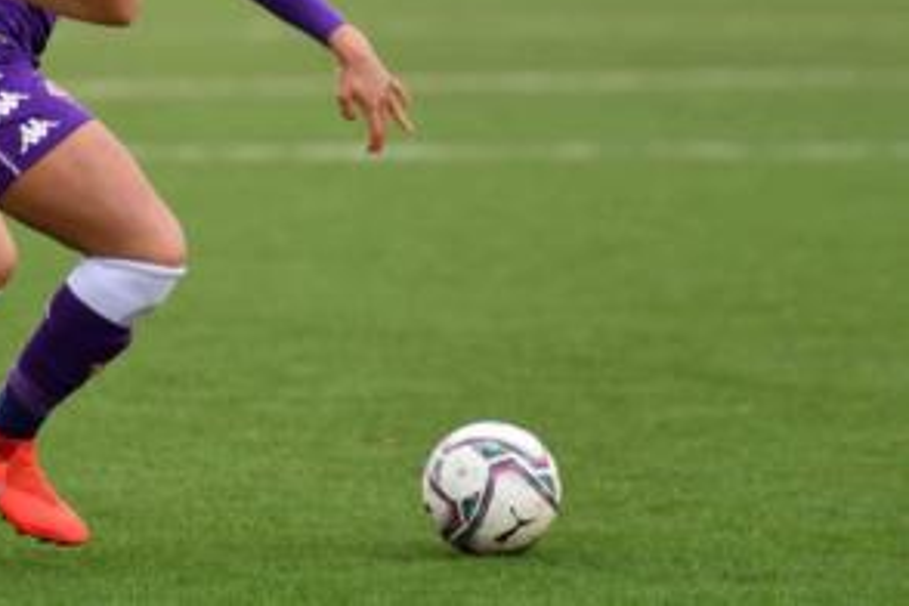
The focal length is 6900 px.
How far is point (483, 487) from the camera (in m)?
15.062
